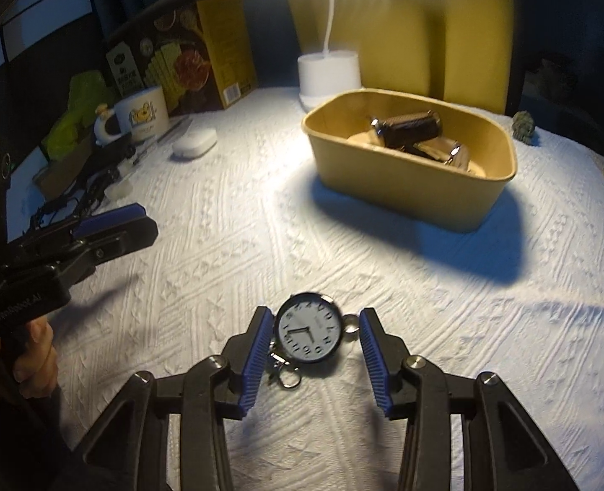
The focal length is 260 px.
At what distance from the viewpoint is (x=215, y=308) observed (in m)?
0.16

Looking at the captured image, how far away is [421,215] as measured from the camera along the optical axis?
17.1cm

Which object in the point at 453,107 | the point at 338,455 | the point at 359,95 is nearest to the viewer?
the point at 338,455

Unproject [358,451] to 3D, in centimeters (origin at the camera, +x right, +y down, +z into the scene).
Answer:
(2.7, 10.2, 9.4)

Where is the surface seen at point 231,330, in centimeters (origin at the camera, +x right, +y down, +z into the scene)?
(-4.4, 5.2, 14.9)

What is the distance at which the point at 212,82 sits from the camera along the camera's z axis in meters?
0.35

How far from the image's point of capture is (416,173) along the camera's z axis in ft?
0.47

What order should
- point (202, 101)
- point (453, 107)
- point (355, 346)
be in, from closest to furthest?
point (355, 346) < point (453, 107) < point (202, 101)

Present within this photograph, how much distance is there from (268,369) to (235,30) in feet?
1.65

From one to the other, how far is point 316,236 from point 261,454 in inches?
5.75

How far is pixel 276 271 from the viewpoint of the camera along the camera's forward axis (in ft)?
0.56

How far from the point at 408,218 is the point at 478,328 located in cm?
9.6

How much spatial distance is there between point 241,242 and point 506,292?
19.3 cm

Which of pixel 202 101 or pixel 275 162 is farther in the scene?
pixel 202 101

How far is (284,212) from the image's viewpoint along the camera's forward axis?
0.671 ft

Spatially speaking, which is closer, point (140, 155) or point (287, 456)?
point (287, 456)

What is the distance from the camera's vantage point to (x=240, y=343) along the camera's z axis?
91mm

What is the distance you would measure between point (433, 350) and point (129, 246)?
0.18 meters

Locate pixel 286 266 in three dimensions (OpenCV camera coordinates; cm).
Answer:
(-1.0, 1.4, 17.2)

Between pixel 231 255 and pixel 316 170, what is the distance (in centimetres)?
11.3

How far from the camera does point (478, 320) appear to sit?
12.2 centimetres

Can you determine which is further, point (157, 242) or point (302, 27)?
point (302, 27)

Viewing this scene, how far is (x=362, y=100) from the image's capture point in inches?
8.94
